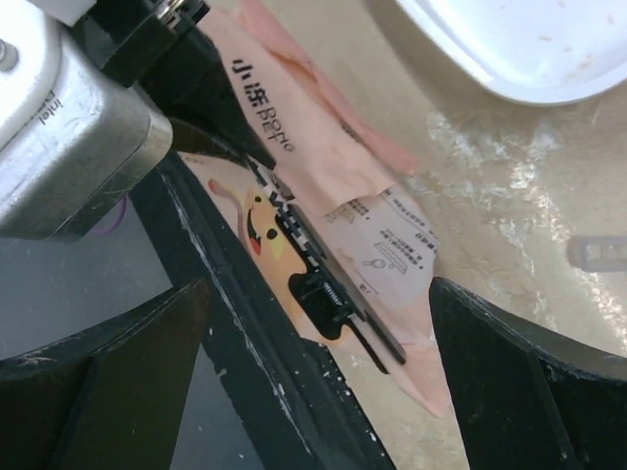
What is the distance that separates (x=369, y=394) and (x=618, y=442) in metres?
0.323

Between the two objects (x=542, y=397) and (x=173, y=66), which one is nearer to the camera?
(x=542, y=397)

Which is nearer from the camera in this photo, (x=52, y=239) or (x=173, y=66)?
(x=52, y=239)

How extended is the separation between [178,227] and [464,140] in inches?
10.95

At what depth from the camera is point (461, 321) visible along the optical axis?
11.6 centimetres

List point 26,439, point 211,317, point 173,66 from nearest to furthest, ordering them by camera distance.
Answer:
point 26,439
point 173,66
point 211,317

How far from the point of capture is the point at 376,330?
0.687ft

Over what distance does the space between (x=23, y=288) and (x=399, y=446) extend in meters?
0.460

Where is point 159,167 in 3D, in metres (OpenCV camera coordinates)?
(-0.157, -0.069, 0.424)

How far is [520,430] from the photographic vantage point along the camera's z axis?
0.082 metres

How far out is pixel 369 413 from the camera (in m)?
0.360

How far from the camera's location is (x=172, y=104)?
150mm

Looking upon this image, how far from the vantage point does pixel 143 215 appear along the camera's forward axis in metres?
0.430

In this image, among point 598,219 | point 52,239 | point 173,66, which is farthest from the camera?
point 598,219

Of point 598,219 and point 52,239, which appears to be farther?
point 598,219

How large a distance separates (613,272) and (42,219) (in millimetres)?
345

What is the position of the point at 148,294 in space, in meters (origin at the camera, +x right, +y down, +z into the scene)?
(-0.171, 0.062, 0.431)

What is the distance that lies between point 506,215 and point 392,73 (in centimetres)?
14.9

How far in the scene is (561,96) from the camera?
0.233m

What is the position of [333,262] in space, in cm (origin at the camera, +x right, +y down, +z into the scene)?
(1.1, 1.5, 22.4)

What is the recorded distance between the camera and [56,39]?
76 millimetres

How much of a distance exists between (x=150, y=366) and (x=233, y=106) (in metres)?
0.121

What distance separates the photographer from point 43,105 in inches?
3.06
